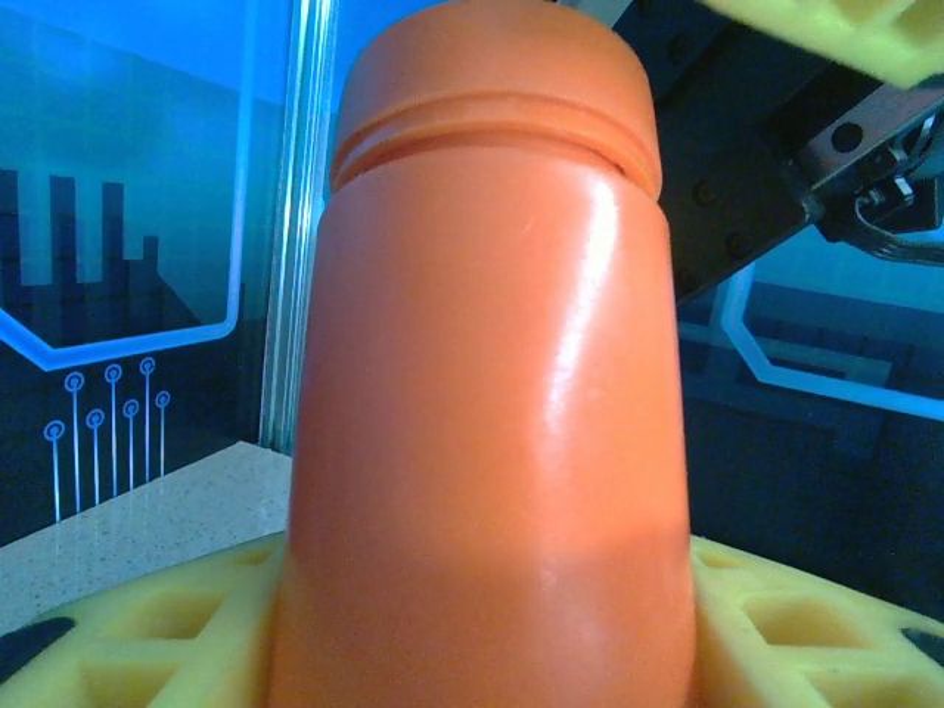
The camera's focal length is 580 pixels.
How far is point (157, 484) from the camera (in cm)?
58.6
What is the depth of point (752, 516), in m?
0.583
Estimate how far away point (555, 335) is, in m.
0.060
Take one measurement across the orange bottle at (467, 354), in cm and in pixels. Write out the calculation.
True size: about 4.6 cm
Edge pixels: (306, 354), (677, 354)
Size in pixels = 677 - 306 = 371 px
